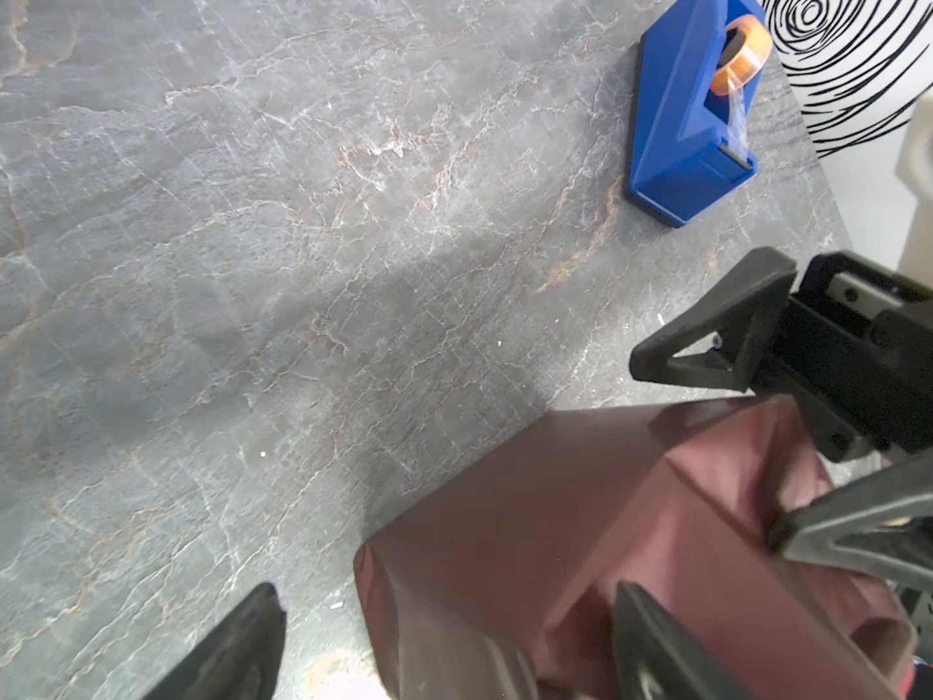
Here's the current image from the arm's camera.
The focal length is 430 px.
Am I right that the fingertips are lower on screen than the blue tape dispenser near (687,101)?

Yes.

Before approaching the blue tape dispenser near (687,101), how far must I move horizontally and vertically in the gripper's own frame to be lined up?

Right 16.2 cm / up 9.7 cm.

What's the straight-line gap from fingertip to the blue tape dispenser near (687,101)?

33.2 cm.

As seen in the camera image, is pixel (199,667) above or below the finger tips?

Below.

